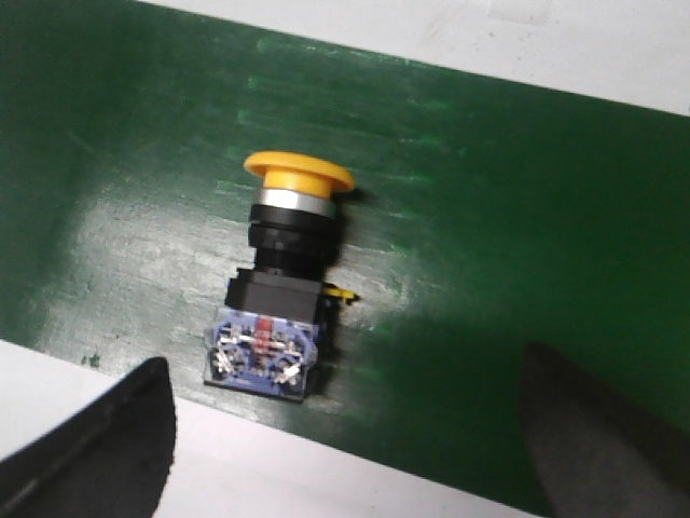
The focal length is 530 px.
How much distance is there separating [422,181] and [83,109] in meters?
0.13

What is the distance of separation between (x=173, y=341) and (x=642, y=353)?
0.531 ft

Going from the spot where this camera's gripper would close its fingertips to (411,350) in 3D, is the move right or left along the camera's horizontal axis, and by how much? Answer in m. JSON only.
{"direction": "right", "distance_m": 0.021}

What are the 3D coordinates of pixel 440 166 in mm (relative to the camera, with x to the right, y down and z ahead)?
(33, -30, 193)

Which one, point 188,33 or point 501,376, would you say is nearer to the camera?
point 501,376

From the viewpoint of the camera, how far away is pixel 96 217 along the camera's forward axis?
0.20 m

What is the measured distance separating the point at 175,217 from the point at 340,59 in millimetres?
86

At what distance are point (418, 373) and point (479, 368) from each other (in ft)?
0.07

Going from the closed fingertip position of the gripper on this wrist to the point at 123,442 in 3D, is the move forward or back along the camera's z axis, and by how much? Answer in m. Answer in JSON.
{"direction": "back", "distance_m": 0.026}

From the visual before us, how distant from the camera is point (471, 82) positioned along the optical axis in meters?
0.20

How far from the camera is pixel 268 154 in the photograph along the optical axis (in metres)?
0.17

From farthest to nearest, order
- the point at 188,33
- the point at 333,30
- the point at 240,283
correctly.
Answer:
the point at 333,30, the point at 188,33, the point at 240,283

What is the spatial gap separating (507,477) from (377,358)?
0.186 ft

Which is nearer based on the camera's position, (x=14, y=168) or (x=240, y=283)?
(x=240, y=283)

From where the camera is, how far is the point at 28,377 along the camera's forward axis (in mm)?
213

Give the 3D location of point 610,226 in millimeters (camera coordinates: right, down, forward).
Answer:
(91, -8, 185)

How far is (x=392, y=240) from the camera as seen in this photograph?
190 mm

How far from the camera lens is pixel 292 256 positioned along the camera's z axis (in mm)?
169

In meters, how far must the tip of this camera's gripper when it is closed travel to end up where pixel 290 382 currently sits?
0.05

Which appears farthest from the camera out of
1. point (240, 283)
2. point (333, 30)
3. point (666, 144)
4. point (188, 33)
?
point (333, 30)

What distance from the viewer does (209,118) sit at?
0.663 feet

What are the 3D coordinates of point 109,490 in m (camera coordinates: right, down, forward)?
(-0.039, 0.040, 0.087)

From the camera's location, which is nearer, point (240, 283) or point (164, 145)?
point (240, 283)

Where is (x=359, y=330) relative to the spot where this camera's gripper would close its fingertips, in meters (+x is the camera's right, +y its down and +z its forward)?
(0.003, -0.002, 0.070)

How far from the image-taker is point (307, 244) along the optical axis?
0.552ft

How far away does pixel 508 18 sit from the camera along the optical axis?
226 mm
